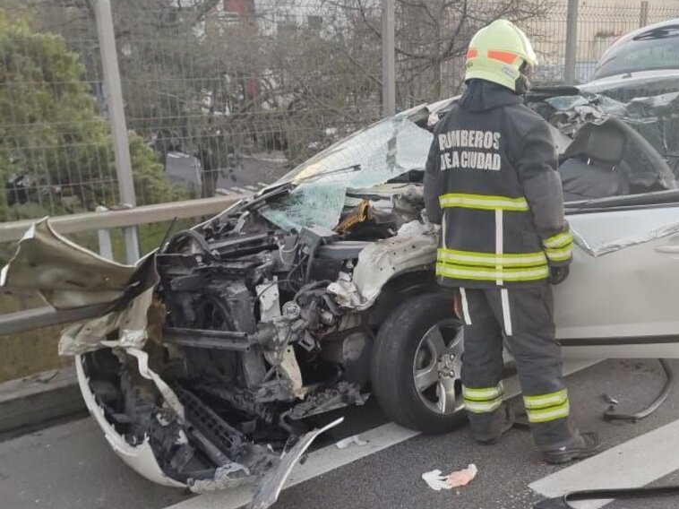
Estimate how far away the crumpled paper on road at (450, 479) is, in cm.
330.9
